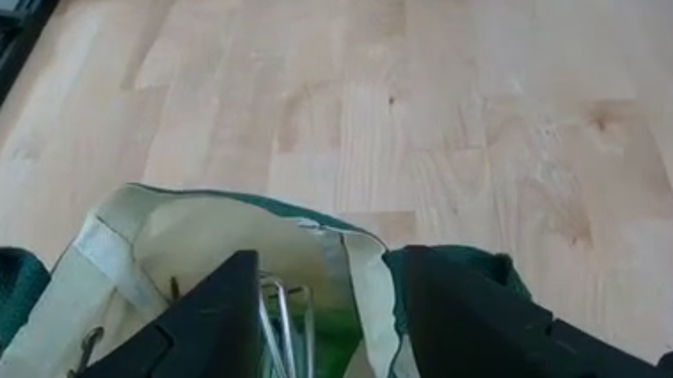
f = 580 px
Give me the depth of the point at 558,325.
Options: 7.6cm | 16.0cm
7.6cm
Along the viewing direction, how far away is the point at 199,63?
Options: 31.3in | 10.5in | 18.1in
18.1in
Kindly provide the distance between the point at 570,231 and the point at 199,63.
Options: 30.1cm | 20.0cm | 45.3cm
30.1cm
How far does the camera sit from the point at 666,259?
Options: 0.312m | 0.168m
0.312m
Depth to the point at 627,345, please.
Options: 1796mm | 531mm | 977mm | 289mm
289mm
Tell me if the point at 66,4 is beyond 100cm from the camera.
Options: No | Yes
No
